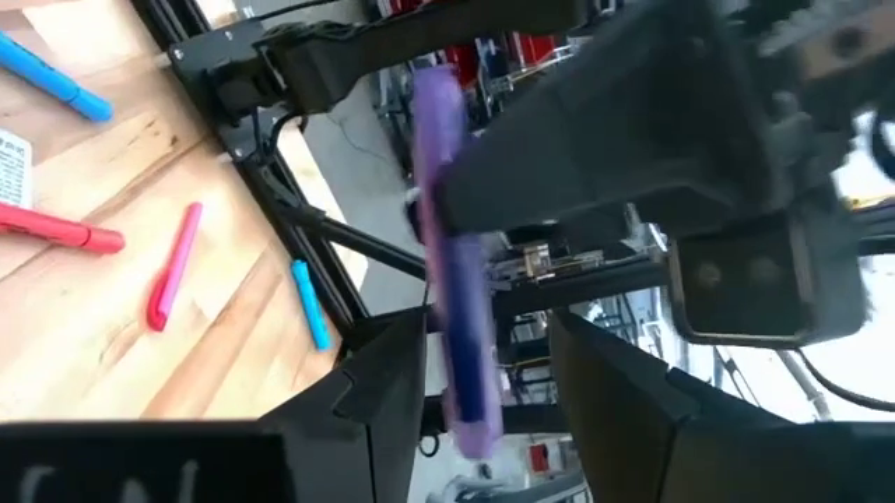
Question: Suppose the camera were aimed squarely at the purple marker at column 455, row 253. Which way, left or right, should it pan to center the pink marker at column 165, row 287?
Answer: left

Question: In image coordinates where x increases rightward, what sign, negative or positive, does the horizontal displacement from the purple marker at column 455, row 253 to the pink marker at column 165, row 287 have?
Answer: negative

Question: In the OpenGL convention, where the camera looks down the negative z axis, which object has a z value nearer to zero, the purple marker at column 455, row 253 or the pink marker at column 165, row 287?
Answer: the purple marker

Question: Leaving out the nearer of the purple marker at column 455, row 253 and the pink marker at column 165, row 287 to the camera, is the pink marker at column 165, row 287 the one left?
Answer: yes

